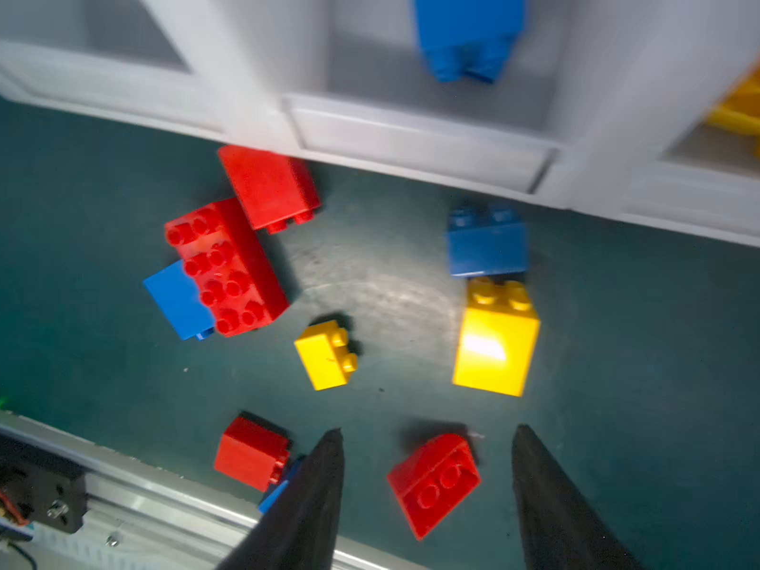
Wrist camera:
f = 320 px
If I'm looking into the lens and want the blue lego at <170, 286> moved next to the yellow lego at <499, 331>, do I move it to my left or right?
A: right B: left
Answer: B: left
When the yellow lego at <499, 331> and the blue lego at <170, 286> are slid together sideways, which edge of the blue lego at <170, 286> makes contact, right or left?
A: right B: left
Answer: A: right
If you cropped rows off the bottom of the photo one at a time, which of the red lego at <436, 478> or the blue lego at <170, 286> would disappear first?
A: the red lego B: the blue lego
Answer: A: the red lego
